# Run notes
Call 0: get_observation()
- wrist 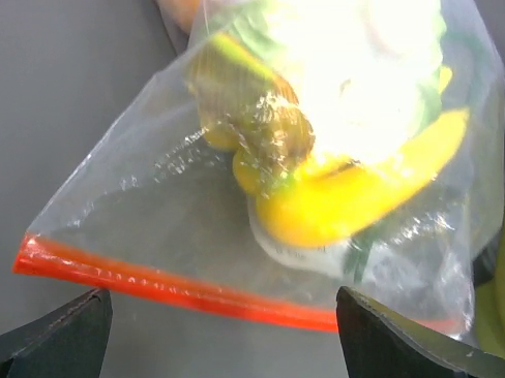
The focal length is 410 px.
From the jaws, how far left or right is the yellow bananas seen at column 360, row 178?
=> 6.9 centimetres right, roughly.
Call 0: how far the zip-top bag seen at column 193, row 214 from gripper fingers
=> Close to 8.3 centimetres.
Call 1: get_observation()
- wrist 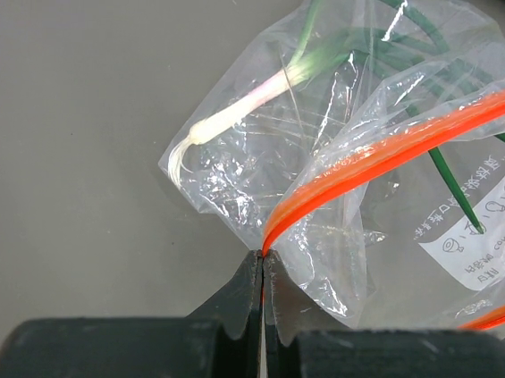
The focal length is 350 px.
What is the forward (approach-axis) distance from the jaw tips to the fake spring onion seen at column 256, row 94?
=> 16.1 centimetres forward.
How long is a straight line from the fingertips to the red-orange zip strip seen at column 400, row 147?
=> Estimated at 7.0 centimetres.
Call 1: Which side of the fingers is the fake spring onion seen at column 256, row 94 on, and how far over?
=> Around 0.6 centimetres left.
